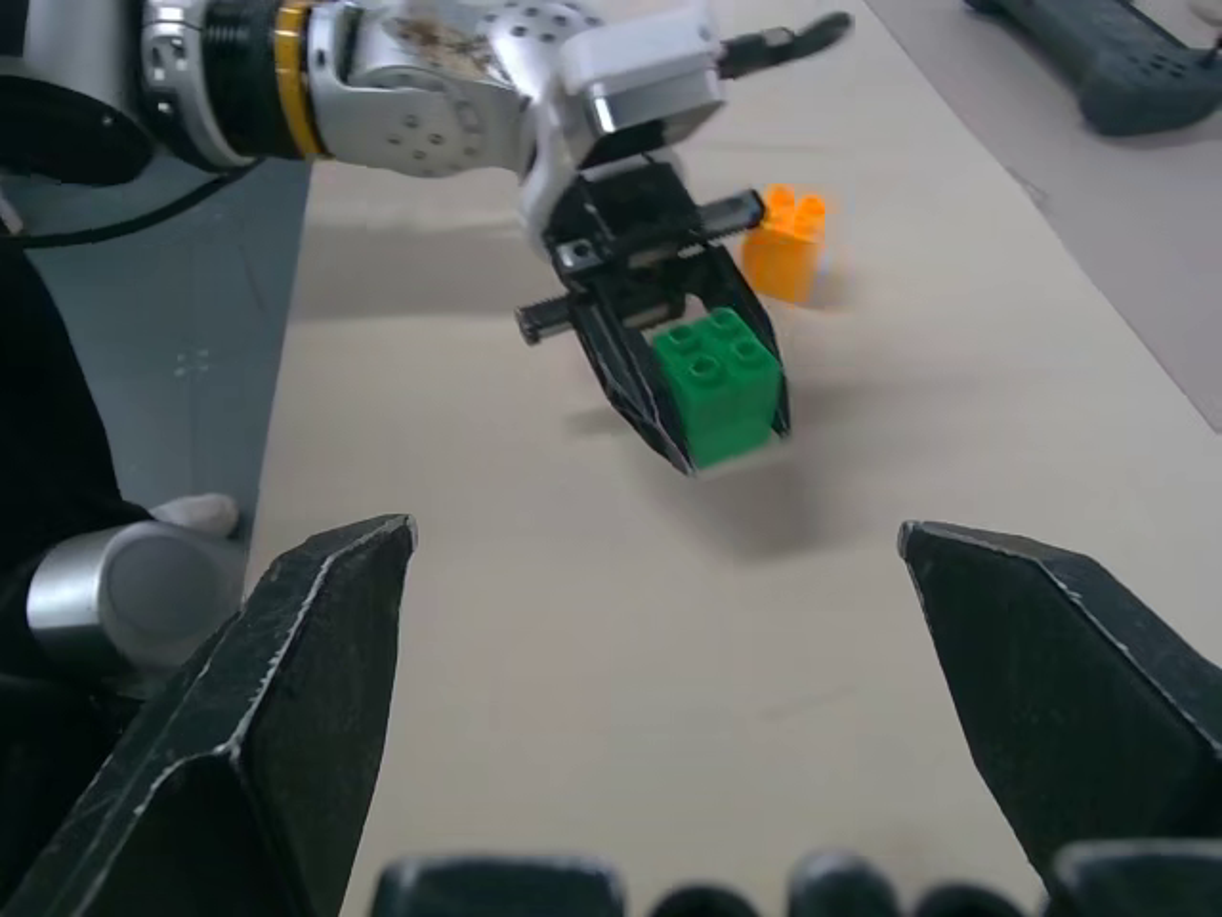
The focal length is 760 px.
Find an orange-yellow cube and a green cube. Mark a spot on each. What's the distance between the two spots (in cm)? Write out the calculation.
Orange-yellow cube: at (783, 247), depth ≈ 32.9 cm
Green cube: at (722, 373), depth ≈ 24.7 cm
Gap in the image plane ≈ 7.5 cm
Depth gap = 32.9 - 24.7 = 8.2 cm
Straight-line distance = √(gap in the image plane² + depth gap²) = √(7.5² + 8.2²) = 11.1 cm
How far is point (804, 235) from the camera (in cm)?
32.4
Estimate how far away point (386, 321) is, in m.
0.344
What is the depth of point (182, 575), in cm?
40.2
